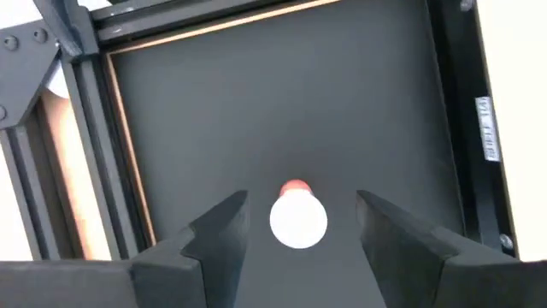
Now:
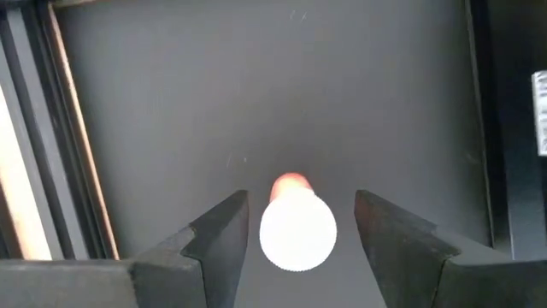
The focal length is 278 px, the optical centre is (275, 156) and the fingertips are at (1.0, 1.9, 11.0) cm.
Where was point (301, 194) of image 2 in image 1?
[300, 192]
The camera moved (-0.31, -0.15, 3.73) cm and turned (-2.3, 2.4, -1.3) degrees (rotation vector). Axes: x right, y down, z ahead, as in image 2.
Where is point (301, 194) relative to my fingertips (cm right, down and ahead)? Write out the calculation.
Match in image 1: (300, 192)
Lens distortion: small
Without the rotation = (300, 192) rotated by (2.3, -2.4, 1.3) degrees = (288, 181)
Shift in x = 288 - 301 = -13 px
Pixels from centre = 288 - 275 = 13 px
Depth = (focal length * move right - pixels from centre * move ahead) / shift = (278 * (-0.31) - 13 * 3.73) / (-13) = (-86.18 - 48.49) / (-13) = -134.67 / (-13) = 10.4 cm
Right of the camera = (x - centre x) * depth / focal length = (301 - 275) * 10.4 / 278 = 1.0 cm
Down from the camera = (y - centre y) * depth / focal length = (194 - 156) * 10.4 / 278 = 1.4 cm
Offset = (right, down, depth) - fingertips = (1.0, 1.4, 10.4) - (1.0, 1.9, 11.0) = (0.0, -0.5, -0.6) cm
Would the fingertips close on that exact spot? yes
